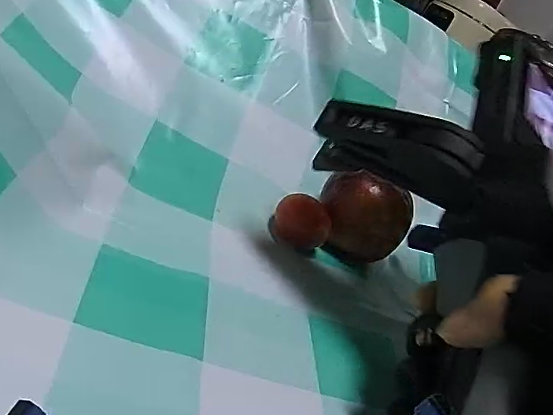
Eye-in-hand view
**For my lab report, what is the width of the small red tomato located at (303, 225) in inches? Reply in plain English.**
It measures about 1.4 inches.

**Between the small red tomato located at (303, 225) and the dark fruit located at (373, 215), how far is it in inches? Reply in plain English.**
The distance is about 1.8 inches.

